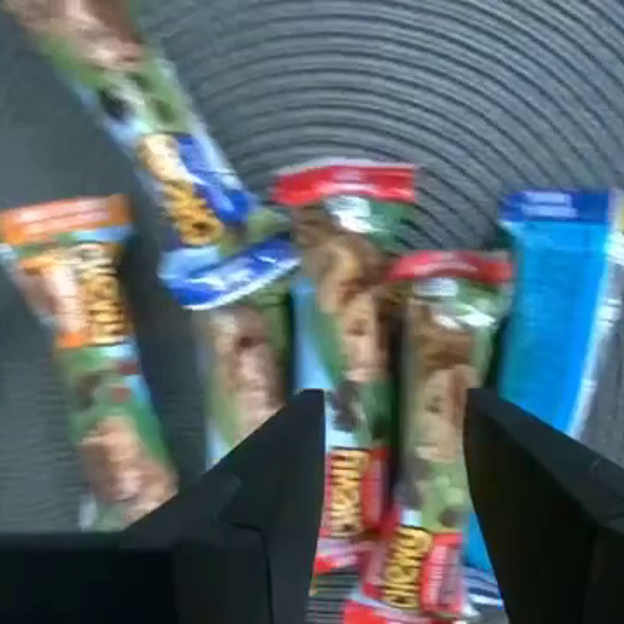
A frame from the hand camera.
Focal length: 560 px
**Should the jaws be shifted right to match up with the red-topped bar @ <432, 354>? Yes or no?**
yes

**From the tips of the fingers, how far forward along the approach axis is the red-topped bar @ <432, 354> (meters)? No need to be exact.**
0.05

